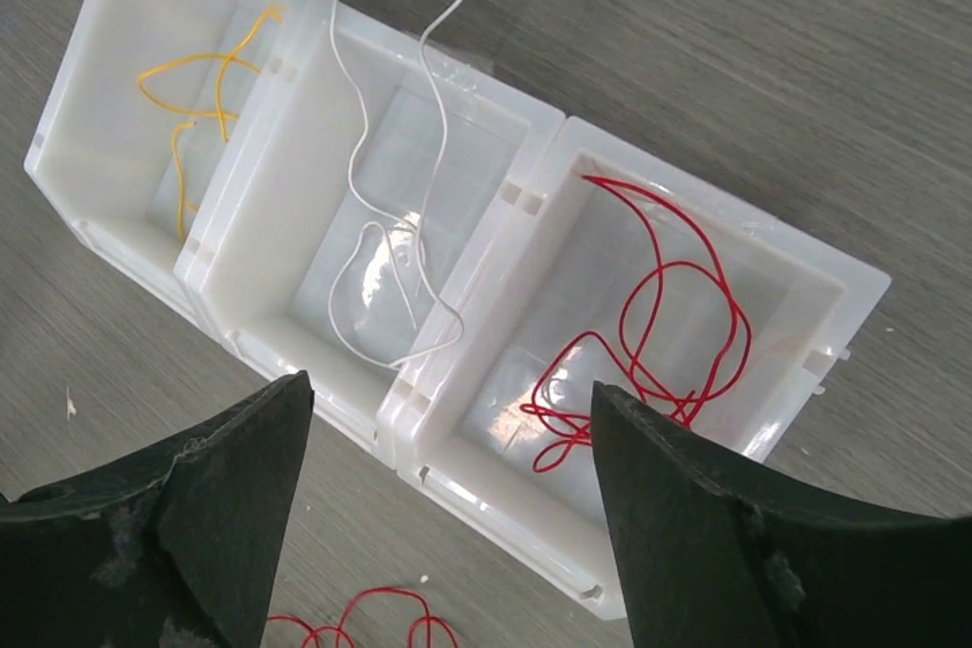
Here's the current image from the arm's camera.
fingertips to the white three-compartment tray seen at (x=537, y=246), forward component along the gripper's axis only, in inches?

3.7

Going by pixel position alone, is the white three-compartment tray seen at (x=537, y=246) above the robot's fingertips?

Yes

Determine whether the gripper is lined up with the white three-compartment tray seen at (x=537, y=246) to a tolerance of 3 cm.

No

